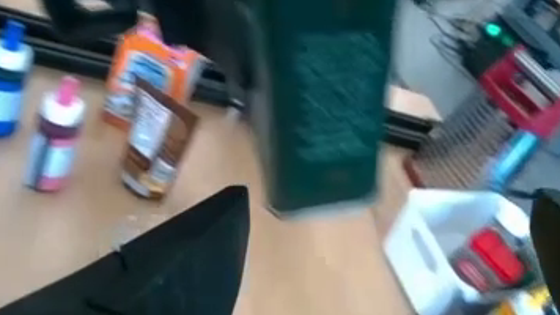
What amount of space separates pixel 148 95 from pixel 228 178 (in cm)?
15.8

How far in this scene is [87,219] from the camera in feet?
1.632

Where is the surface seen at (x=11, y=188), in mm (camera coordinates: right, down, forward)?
(-237, 26, 491)

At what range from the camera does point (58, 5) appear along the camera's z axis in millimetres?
205

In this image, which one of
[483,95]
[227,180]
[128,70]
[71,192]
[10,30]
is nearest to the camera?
[10,30]

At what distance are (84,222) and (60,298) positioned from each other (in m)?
0.455

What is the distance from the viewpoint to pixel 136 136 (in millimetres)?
521

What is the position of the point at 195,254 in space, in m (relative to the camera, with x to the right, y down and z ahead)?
(-0.012, 0.015, 0.081)

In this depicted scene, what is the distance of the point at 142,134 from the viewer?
1.691ft

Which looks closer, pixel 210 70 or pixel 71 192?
pixel 71 192

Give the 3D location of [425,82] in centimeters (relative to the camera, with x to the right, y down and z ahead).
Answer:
(95.9, -49.2, 325.3)

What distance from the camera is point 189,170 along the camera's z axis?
0.595m

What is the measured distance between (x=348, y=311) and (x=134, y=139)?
278mm

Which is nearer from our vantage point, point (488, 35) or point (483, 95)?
point (483, 95)

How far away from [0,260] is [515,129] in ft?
1.903

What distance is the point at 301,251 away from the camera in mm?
573

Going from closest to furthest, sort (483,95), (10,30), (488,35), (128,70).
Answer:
(10,30) → (128,70) → (483,95) → (488,35)

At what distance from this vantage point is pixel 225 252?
0.306ft

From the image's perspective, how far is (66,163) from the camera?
487 millimetres

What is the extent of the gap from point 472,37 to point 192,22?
166.67 inches

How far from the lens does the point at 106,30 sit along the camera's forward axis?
0.714 feet

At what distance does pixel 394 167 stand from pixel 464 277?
22.9cm
